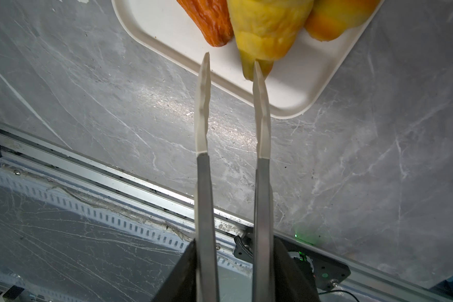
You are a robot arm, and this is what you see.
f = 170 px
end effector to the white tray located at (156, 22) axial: 151 millimetres
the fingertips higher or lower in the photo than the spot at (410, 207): lower
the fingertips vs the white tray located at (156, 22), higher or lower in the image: lower
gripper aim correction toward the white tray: left: 76 millimetres, up: 117 millimetres
